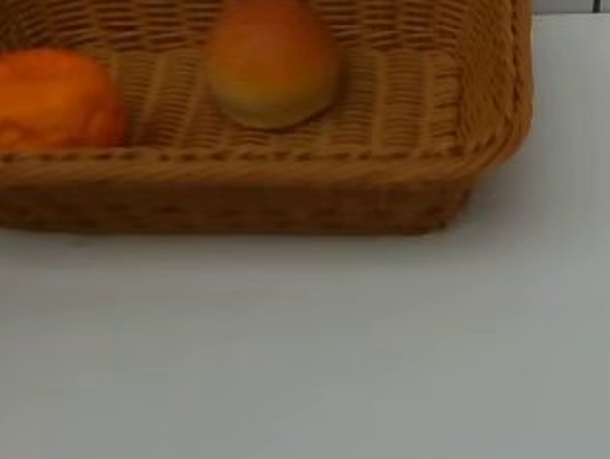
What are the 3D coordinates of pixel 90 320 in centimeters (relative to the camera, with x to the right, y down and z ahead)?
(-9.6, 4.1, 52.4)

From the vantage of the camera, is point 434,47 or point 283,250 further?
point 434,47

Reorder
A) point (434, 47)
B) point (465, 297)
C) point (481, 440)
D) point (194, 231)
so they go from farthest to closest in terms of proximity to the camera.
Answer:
point (434, 47) → point (194, 231) → point (465, 297) → point (481, 440)

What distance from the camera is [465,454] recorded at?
0.447m

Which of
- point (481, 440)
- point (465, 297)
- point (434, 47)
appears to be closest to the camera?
point (481, 440)

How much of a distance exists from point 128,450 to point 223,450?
3.9 centimetres

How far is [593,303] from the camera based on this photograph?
499 millimetres

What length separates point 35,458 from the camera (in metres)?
0.469

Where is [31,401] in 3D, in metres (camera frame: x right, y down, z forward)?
(-0.114, 0.072, 0.492)

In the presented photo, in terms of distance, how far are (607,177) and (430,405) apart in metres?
0.163

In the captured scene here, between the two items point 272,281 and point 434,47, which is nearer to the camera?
point 272,281

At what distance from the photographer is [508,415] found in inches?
18.06

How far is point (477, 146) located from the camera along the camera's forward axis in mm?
484

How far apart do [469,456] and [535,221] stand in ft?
0.455

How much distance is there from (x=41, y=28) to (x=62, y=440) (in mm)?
268

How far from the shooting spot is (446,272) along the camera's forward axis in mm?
523

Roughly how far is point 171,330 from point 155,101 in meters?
0.157

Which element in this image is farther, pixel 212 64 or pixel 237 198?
pixel 212 64

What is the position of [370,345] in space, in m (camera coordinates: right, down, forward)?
(0.028, 0.049, 0.495)

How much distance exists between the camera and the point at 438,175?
47.6 centimetres

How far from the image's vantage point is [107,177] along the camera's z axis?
0.496 m

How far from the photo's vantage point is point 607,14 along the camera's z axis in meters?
0.659
